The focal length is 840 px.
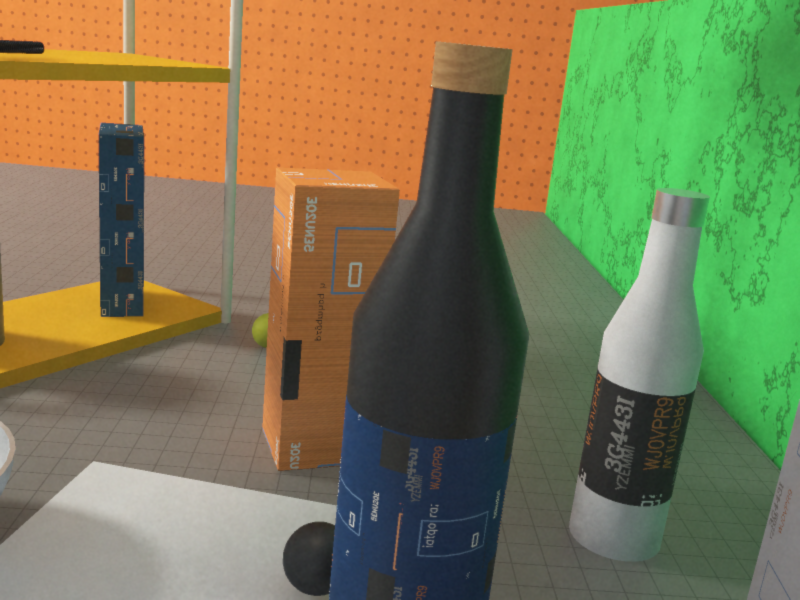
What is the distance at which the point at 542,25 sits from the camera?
249.7 cm

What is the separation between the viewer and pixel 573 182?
1448mm

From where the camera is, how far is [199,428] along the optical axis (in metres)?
0.645

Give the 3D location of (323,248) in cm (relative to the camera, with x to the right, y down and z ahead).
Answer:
(-5.0, -3.4, 55.2)

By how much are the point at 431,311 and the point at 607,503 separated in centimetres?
26.1

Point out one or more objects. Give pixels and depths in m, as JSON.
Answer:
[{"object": "box", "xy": [121, 219], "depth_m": 0.792}]

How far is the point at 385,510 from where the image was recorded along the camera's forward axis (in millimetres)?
349

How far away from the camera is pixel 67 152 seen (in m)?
2.922

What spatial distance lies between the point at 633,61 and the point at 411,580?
0.985 m

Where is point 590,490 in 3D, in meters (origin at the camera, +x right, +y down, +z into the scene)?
(0.121, 0.121, 0.533)

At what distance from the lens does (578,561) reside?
1.725 ft

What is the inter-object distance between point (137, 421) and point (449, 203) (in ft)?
1.340

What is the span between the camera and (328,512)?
0.550 metres

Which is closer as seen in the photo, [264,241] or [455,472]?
[455,472]

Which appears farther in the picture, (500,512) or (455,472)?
(500,512)

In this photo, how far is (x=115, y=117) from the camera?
112.19 inches

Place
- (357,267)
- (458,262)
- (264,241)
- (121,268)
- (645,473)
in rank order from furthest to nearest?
1. (264,241)
2. (121,268)
3. (357,267)
4. (645,473)
5. (458,262)

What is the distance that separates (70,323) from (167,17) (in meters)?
2.187
